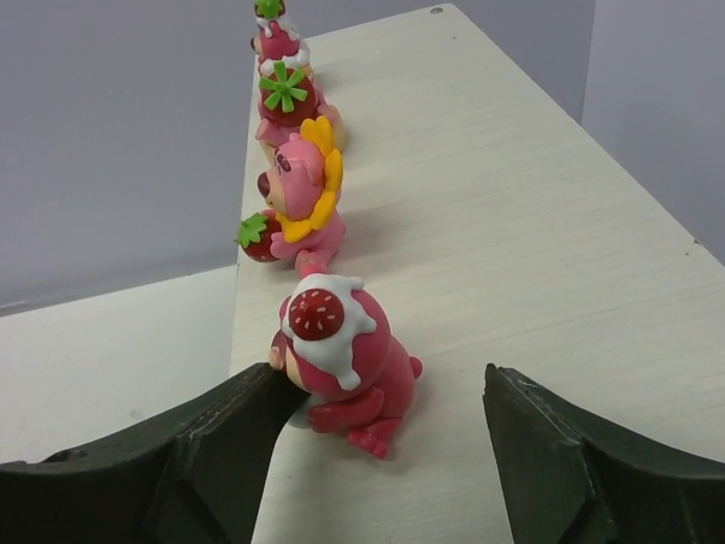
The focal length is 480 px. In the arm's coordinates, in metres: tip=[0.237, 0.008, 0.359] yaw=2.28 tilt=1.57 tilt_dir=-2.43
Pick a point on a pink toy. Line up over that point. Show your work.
Pink toy: pixel (280, 42)
Going straight down, the gripper lands at: (373, 346)
Gap right in the picture ≈ -0.061 m
Gap up in the picture ≈ 0.224 m
Picture right, in the arm's axes = (cos(yaw), sin(yaw)) = (cos(2.28), sin(2.28)) = (-0.651, 0.759)
Picture up, in the arm's axes = (-sin(yaw), cos(yaw)) = (-0.759, -0.651)
Move = gap right × picture right + gap up × picture up = -0.061 × (-0.651, 0.759) + 0.224 × (-0.759, -0.651) = (-0.130, -0.192) m
Goal = tip + move = (0.237, 0.008) + (-0.130, -0.192) = (0.107, -0.184) m
Length of the move = √((-0.130)² + (-0.192)²) = 0.232 m
Lined up to begin with (within 0.02 m)? 0.232 ≥ 0.02, so no
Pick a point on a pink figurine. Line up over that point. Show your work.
Pink figurine: pixel (335, 348)
Going straight down, the gripper lands at: (373, 346)
Gap right in the picture ≈ -0.003 m
Gap up in the picture ≈ -0.020 m
Picture right, in the arm's axes = (cos(yaw), sin(yaw)) = (cos(2.28), sin(2.28)) = (-0.651, 0.759)
Picture up, in the arm's axes = (-sin(yaw), cos(yaw)) = (-0.759, -0.651)
Move = gap right × picture right + gap up × picture up = -0.003 × (-0.651, 0.759) + (-0.020) × (-0.759, -0.651) = (0.017, 0.011) m
Goal = tip + move = (0.237, 0.008) + (0.017, 0.011) = (0.254, 0.019) m
Length of the move = √(0.017² + 0.011²) = 0.02025 m
Lined up to begin with (within 0.02 m)? 0.02025 ≥ 0.02, so no
